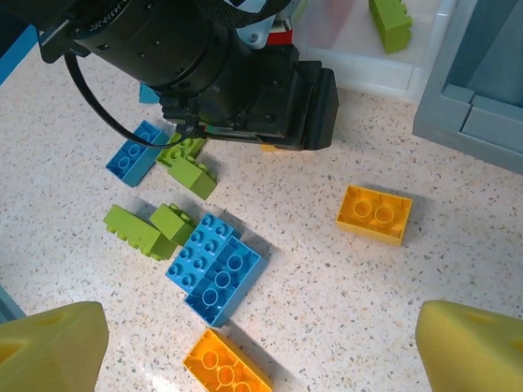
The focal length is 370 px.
To centre the white bin at pixel column 366, row 58 in the next shot, should the wrist yaw right or left?
Right
Which half of the photo, right or left, would you crop off to keep the part of the white bin at pixel column 366, row 58?
Left
